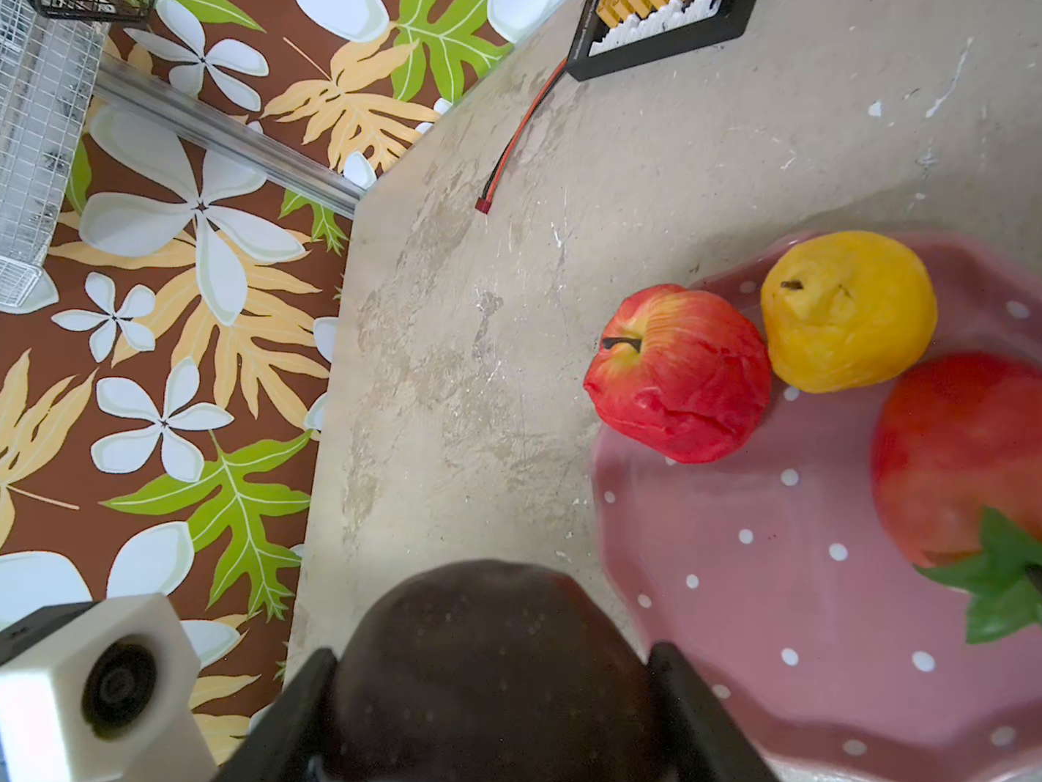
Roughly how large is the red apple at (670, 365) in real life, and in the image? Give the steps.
Real span: about 7.2 cm
Edges: (604, 332), (763, 411)
Span in the image = sqrt((763 - 604)^2 + (411 - 332)^2) = 178 px
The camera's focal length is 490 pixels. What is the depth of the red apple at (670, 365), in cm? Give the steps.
Depth = focal length * real span / span in the image = 490 * 7.2 / 178 = 19.8 cm
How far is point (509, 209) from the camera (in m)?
0.432
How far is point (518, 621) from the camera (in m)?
0.080
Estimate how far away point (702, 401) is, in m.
0.196
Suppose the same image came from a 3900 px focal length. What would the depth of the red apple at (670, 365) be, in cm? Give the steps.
Depth = focal length * real span / span in the image = 3900 * 7.2 / 178 = 157.8 cm
